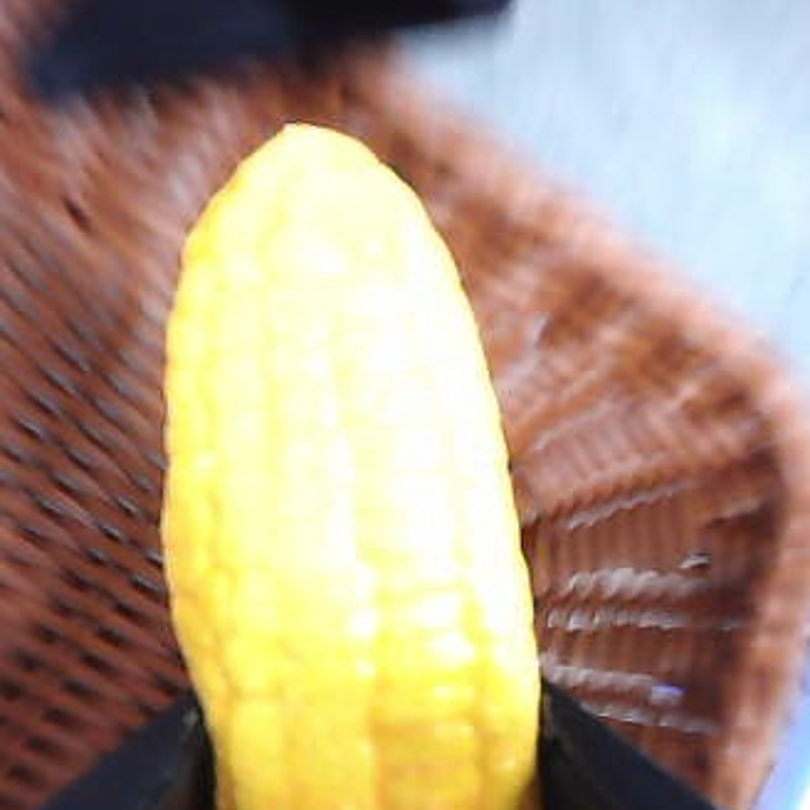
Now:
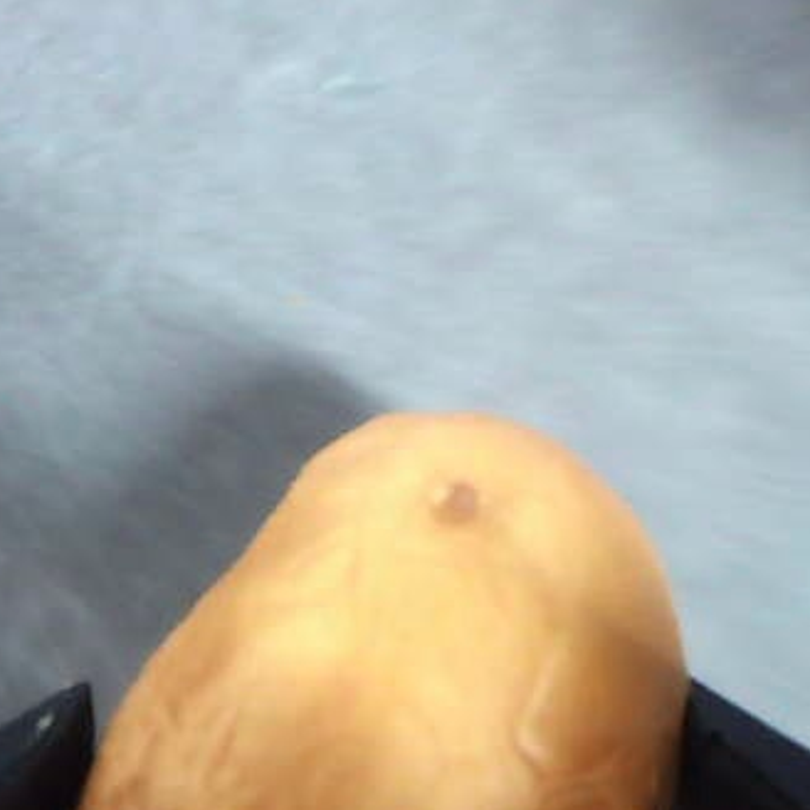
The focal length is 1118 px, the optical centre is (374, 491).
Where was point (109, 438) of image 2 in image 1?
out of view
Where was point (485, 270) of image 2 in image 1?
out of view
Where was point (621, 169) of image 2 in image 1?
out of view
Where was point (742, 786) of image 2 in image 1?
on the gripper
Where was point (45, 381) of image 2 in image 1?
out of view
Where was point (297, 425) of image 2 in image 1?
out of view
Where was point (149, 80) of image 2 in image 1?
out of view
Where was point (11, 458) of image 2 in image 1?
out of view
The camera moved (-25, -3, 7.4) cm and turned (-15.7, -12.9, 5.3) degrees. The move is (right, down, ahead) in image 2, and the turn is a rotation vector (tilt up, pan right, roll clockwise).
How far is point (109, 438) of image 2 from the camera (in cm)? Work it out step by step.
In image 1: out of view, so can't triangulate
Depth: about 19.2 cm
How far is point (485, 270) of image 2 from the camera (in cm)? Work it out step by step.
In image 1: out of view, so can't triangulate
Depth: about 20.2 cm
